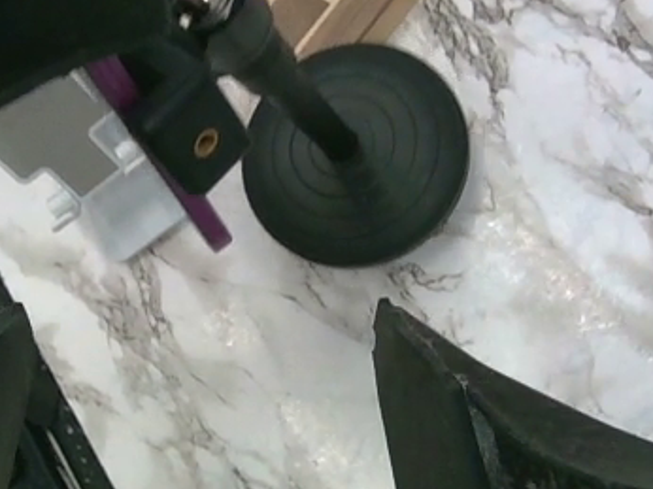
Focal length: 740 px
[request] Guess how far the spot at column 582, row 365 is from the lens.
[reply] About 34 centimetres
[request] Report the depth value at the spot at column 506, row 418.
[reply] About 9 centimetres
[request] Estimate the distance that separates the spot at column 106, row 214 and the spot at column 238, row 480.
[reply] About 17 centimetres
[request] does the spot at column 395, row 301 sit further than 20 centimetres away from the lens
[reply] Yes
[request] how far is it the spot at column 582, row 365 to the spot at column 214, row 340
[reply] About 18 centimetres
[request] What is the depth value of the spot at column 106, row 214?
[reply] About 43 centimetres
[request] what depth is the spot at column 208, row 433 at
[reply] About 39 centimetres
